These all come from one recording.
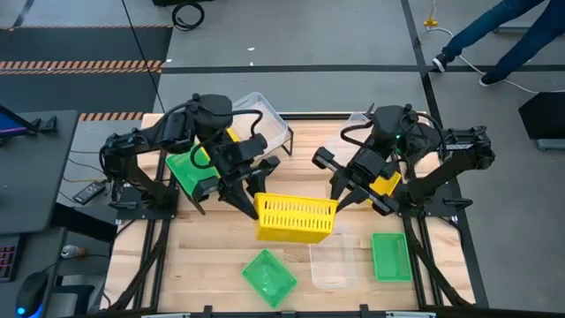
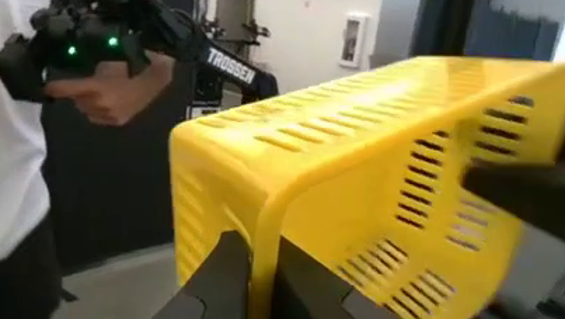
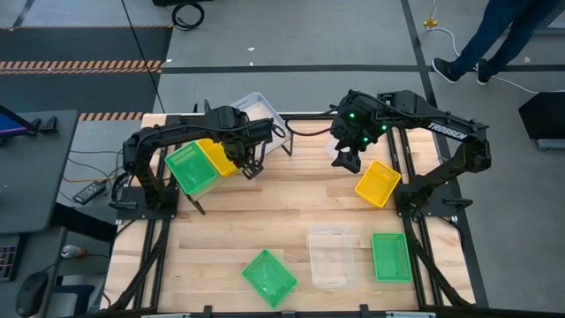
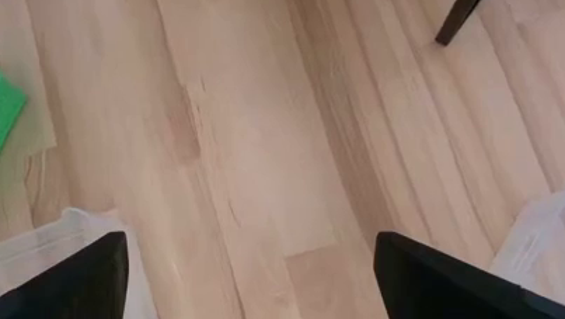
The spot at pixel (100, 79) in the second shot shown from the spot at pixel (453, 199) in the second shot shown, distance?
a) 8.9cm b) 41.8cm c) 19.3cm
b) 41.8cm

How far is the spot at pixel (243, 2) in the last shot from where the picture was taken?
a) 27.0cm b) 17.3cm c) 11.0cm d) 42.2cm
d) 42.2cm

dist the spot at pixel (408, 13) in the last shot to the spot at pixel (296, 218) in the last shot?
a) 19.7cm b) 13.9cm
a) 19.7cm

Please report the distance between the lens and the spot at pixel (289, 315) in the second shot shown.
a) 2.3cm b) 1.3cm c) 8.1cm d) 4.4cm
c) 8.1cm

